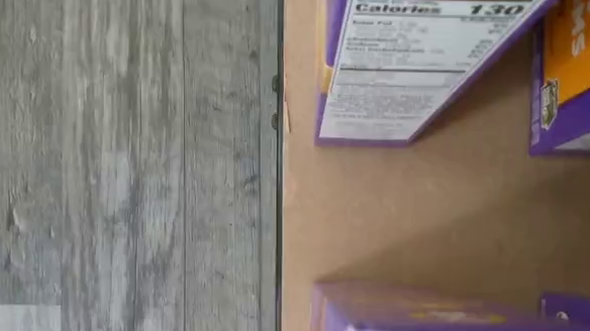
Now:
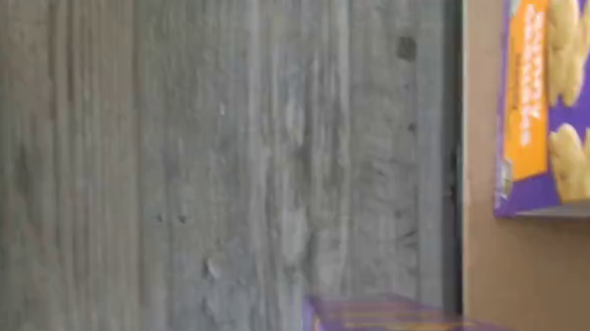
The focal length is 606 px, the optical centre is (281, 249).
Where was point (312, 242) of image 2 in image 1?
[137, 189]
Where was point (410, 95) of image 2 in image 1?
[252, 18]
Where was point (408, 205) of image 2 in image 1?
[249, 147]
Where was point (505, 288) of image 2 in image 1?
[328, 231]
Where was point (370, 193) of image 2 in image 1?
[205, 132]
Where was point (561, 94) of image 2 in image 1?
out of view
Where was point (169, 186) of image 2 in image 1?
out of view
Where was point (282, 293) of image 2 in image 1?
[101, 248]
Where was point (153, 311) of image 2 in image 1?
out of view
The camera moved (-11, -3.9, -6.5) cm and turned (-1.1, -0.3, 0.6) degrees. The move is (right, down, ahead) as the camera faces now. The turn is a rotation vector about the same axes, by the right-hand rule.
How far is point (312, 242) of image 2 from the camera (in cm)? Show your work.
Match in image 1: (137, 189)
Lens distortion: small
Without the rotation = (137, 189) rotated by (1.1, 0.3, -0.6) degrees = (139, 179)
Shift in x = 139 − 312 = -173 px
Pixels from centre = 139 − 281 = -142 px
Depth = (focal length × move right − pixels from centre × move ahead) ÷ shift = (606 × (-11) − (-142) × (-6.5)) ÷ (-173) = (-6666 − 923) ÷ (-173) = -7589 ÷ (-173) = 43.9 cm
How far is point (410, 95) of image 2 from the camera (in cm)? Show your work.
Match in image 1: (252, 18)
Lens distortion: small
Without the rotation = (252, 18) rotated by (1.1, 0.3, -0.6) degrees = (252, 5)
Shift in x = 252 − 410 = -158 px
Pixels from centre = 252 − 281 = -29 px
Depth = (focal length × move right − pixels from centre × move ahead) ÷ shift = (606 × (-11) − (-29) × (-6.5)) ÷ (-158) = (-6666 − 188.5) ÷ (-158) = -6854.5 ÷ (-158) = 43.4 cm
